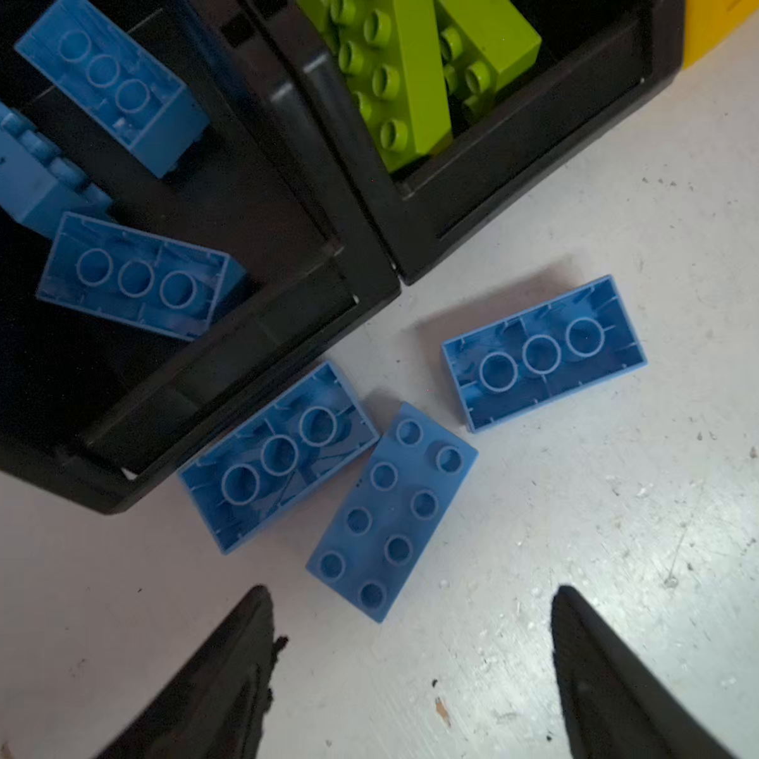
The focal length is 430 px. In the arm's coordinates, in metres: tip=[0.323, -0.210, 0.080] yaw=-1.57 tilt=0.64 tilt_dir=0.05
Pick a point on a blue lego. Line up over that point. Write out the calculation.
Blue lego: pixel (389, 515)
Going straight down, the gripper lands at: (413, 563)
Offset right in the image ≈ -0.008 m
Offset up in the image ≈ 0.014 m
Image right, in the arm's axes = (cos(yaw), sin(yaw)) = (cos(-1.57), sin(-1.57)) = (0.001, -1.000)
Image up, in the arm's axes = (-sin(yaw), cos(yaw)) = (1.000, 0.001)
Move = offset right × image right + offset up × image up = -0.008 × (0.001, -1.000) + 0.014 × (1.000, 0.001) = (0.014, 0.008) m
New position = tip + move = (0.323, -0.210) + (0.014, 0.008) = (0.337, -0.202) m
Distance to move = √(0.014² + 0.008²) = 0.016 m
Lined up to begin with (within 0.02 m)? 0.016 < 0.02, so yes
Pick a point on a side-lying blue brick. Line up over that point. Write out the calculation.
Side-lying blue brick: pixel (305, 436)
Going straight down, the gripper lands at: (413, 563)
Offset right in the image ≈ -0.038 m
Offset up in the image ≈ 0.039 m
Image right, in the arm's axes = (cos(yaw), sin(yaw)) = (cos(-1.57), sin(-1.57)) = (0.001, -1.000)
Image up, in the arm's axes = (-sin(yaw), cos(yaw)) = (1.000, 0.001)
Move = offset right × image right + offset up × image up = -0.038 × (0.001, -1.000) + 0.039 × (1.000, 0.001) = (0.039, 0.038) m
New position = tip + move = (0.323, -0.210) + (0.039, 0.038) = (0.362, -0.172) m
Distance to move = √(0.039² + 0.038²) = 0.054 m
Lined up to begin with (within 0.02 m)? 0.054 ≥ 0.02, so no
